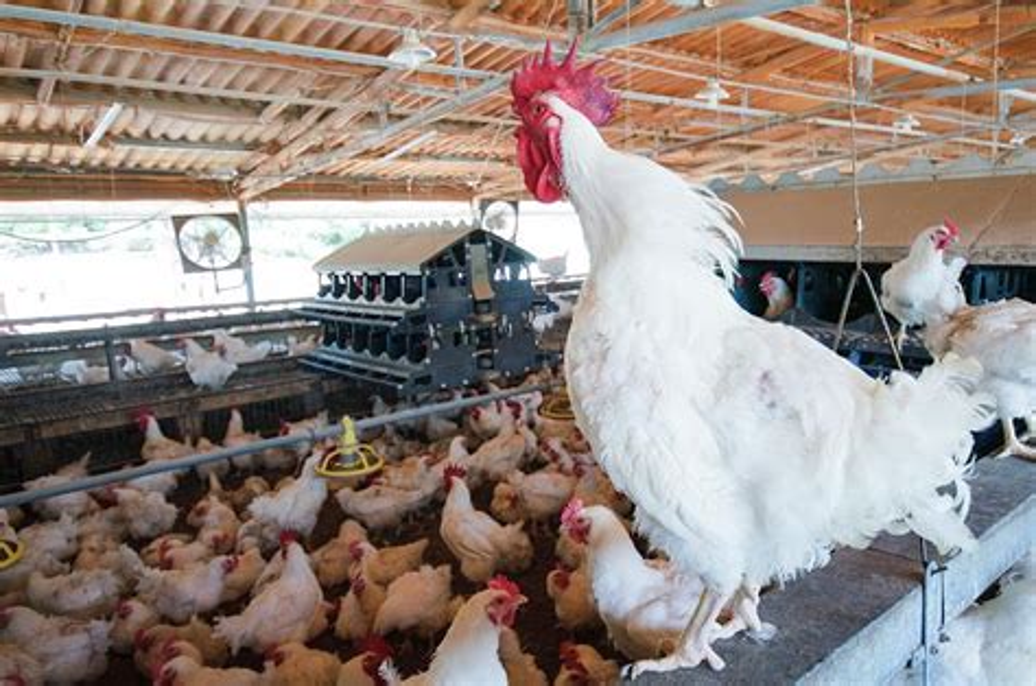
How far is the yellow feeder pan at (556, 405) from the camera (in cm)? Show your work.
Endpoints: (538, 412), (573, 413)
Actual size ≈ 26.4 cm
Size in pixels = √((573 - 538)² + (413 - 412)²) = 35 px
Focal length ≈ 640 px
Depth = focal length × actual size / size in pixels = 640 × 26.4 / 35 = 482.7 cm
